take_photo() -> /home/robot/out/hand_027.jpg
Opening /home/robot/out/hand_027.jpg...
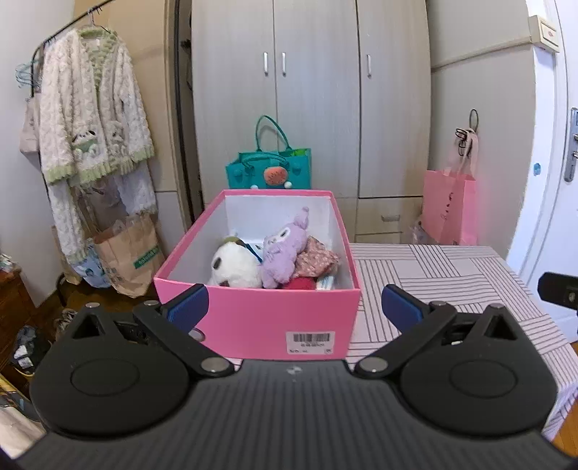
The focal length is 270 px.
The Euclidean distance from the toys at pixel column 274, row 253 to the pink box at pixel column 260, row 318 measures 121 millimeters.
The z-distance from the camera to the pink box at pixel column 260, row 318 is 247 millimeters.
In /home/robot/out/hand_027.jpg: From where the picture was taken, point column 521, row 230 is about 560 millimeters away.
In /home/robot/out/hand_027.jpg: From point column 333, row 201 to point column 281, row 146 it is 706 millimeters.
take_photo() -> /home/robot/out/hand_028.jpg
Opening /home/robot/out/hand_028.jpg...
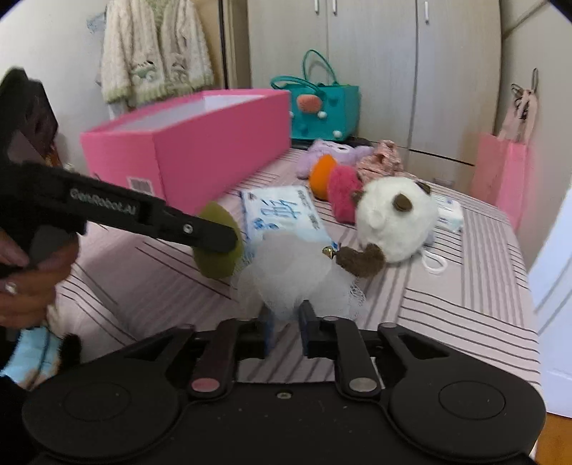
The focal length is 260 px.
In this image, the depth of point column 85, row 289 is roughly 204 millimeters.
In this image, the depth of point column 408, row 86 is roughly 797 millimeters.
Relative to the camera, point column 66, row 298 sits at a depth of 193 millimeters.
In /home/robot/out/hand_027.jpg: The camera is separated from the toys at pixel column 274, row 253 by 355 millimeters.
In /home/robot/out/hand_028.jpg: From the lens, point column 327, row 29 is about 769 millimeters away.
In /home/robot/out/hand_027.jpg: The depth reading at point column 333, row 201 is 453 millimeters.
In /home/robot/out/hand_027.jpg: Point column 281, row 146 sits 1091 millimeters from the camera.
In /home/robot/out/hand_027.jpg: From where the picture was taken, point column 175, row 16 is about 910 millimeters away.
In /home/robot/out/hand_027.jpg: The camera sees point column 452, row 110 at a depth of 896 millimeters.
